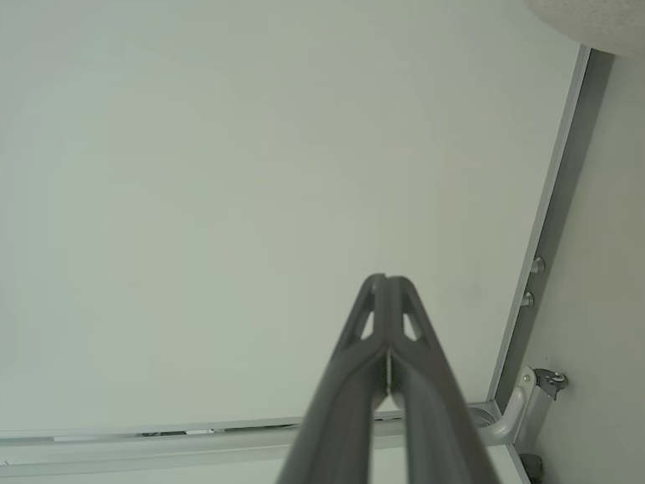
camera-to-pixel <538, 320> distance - 92.3 cm
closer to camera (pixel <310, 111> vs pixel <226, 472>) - Pixel <310, 111>
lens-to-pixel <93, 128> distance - 69.4 cm
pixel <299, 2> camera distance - 63.7 cm
